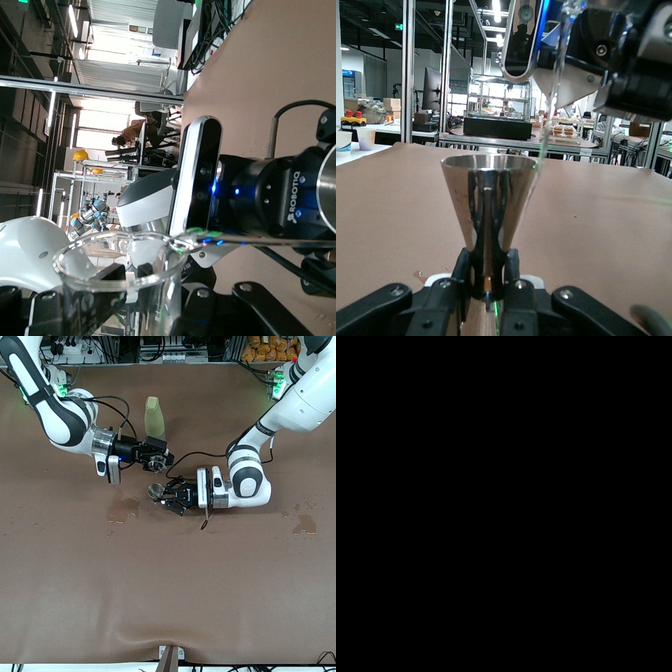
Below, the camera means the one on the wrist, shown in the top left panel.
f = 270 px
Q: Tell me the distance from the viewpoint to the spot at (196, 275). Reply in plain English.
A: Close to 10.7 inches.
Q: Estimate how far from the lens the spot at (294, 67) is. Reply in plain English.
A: It's 19.7 inches away.
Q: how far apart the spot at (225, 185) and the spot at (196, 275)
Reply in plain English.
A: 4.6 inches
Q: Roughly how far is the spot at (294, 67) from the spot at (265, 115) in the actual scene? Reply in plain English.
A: Close to 4.3 inches.
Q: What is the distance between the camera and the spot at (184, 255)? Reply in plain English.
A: It's 4.9 inches away.
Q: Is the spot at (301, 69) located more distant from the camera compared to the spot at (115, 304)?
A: Yep.
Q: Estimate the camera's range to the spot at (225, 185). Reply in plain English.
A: 8.0 inches.
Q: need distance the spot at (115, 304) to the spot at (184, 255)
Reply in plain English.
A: They're about 1.5 inches apart.
